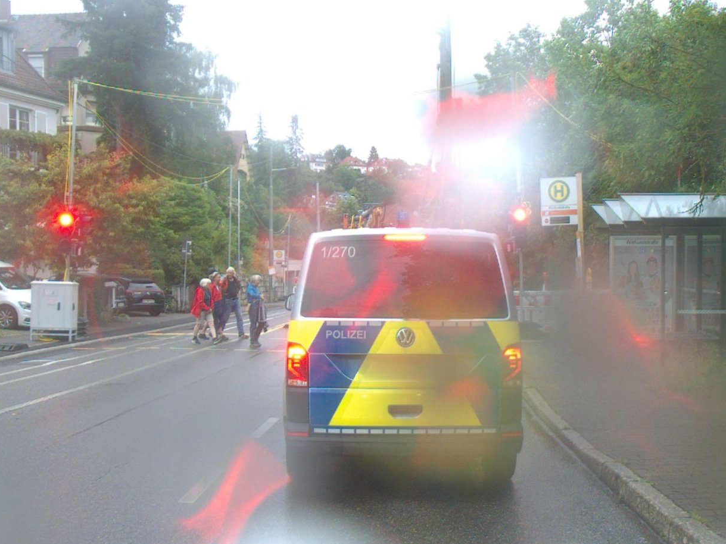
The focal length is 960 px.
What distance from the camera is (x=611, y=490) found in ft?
24.4

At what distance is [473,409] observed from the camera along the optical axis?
6.97 m

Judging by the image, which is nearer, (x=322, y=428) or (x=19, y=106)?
(x=322, y=428)

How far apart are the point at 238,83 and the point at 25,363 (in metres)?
49.2

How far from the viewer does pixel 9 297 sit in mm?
26555

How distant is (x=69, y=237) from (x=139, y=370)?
8.09m

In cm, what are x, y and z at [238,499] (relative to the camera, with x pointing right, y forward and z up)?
(-88, 680, -153)

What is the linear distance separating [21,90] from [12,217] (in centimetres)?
1195

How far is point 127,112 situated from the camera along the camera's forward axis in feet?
171

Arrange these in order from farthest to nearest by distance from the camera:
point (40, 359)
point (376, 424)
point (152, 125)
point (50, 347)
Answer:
point (152, 125), point (50, 347), point (40, 359), point (376, 424)

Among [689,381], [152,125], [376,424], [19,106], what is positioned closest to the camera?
[376,424]

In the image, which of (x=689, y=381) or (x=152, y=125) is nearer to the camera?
(x=689, y=381)

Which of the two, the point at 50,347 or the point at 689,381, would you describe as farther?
the point at 50,347

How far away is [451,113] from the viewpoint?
58186 millimetres

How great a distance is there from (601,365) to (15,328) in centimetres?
1726

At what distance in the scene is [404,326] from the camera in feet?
22.9

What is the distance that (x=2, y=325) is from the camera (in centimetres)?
2658

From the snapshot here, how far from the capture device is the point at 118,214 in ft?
93.3

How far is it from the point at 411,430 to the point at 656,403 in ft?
18.2

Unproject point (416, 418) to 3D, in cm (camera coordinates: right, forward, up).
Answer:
(39, 695, -101)

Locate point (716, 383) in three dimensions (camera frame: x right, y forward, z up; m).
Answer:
(4.55, 12.24, -1.36)

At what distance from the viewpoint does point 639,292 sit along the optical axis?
1894 cm

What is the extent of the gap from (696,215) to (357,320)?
8.48 m
